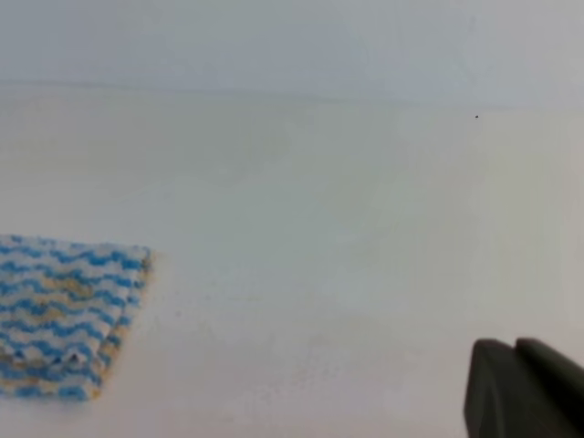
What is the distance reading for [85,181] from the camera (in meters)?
0.490

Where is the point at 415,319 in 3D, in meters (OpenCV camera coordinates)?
(0.093, 0.059, 0.386)

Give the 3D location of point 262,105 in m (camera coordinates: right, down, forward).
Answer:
(-0.022, -0.146, 0.626)

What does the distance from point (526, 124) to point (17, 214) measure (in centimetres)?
53.7

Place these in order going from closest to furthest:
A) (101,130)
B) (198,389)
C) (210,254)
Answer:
(198,389) < (210,254) < (101,130)

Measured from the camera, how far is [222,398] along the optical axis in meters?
0.324

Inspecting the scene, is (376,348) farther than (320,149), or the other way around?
(320,149)

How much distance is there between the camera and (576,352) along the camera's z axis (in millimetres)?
376

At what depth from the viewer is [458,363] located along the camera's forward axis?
0.360 meters

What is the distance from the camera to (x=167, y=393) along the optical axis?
323mm

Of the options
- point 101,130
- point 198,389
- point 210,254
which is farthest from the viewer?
point 101,130

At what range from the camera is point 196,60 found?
0.603 meters

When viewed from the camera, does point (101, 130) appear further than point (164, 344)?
Yes

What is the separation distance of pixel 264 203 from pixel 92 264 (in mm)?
157

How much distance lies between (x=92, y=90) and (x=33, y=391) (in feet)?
1.291

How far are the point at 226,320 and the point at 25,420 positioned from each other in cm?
13.0

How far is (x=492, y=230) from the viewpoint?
0.477 metres

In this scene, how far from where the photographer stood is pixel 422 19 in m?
0.587

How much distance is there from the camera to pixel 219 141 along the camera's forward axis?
0.560 meters

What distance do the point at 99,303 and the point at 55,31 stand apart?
1.161ft

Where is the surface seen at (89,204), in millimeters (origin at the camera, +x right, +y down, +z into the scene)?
(-159, -25, 462)

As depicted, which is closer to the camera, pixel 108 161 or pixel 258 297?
pixel 258 297

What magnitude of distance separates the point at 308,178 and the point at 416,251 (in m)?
0.129
